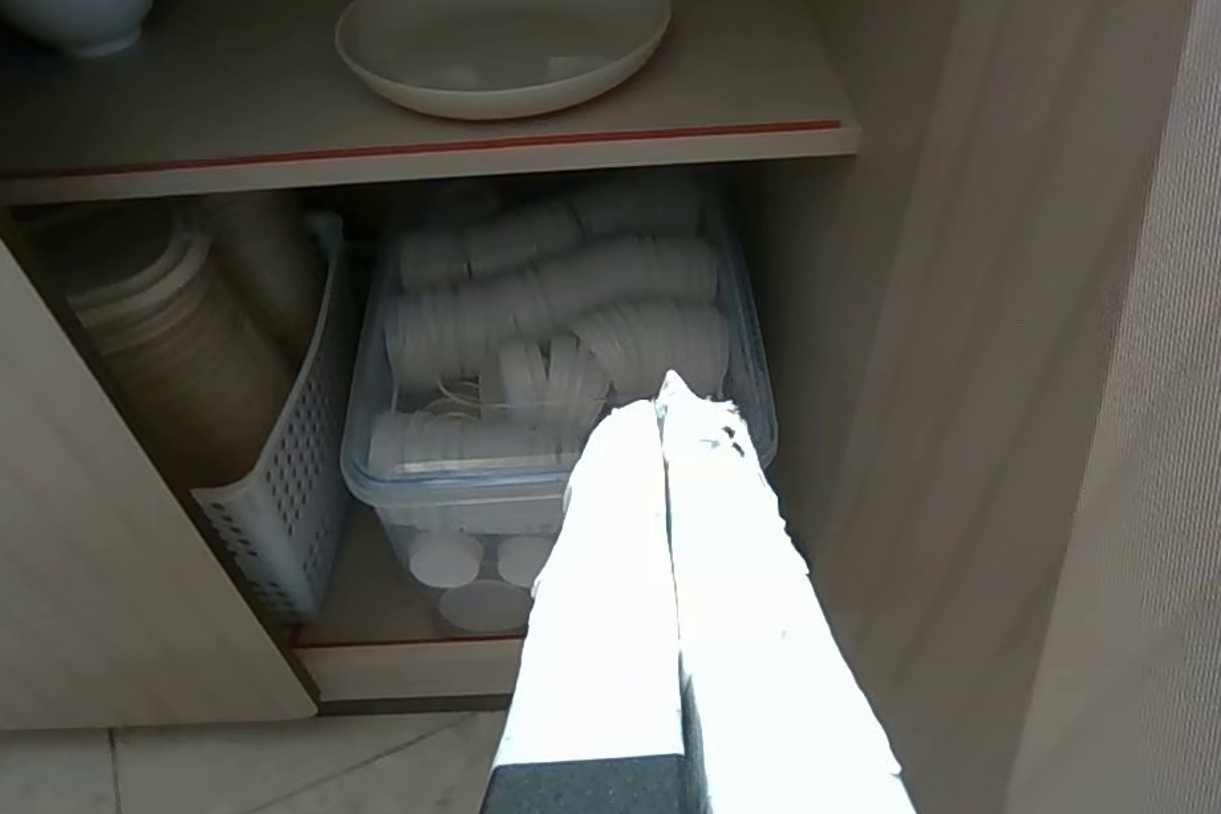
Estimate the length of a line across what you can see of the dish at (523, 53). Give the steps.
Physical size ≈ 18.8 cm
Edges: (339, 53), (652, 53)
Size in the image = 652 − 339 = 313 px
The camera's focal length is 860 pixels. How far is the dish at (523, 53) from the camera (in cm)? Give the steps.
Depth = focal length × physical size / size in the image = 860 × 18.8 / 313 = 51.7 cm
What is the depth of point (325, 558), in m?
0.781
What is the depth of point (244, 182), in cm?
48.2
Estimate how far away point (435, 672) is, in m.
0.736
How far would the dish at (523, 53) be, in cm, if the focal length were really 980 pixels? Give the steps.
Depth = focal length × physical size / size in the image = 980 × 18.8 / 313 = 58.9 cm
